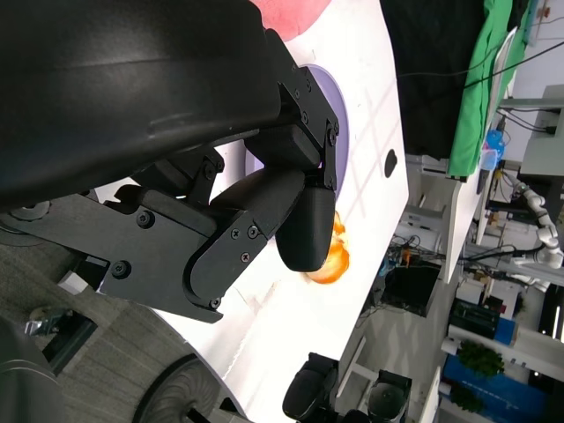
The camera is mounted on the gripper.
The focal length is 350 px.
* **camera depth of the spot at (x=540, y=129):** 51.7 in
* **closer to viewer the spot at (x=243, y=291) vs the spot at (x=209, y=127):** the spot at (x=209, y=127)
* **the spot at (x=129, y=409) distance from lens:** 39.9 in
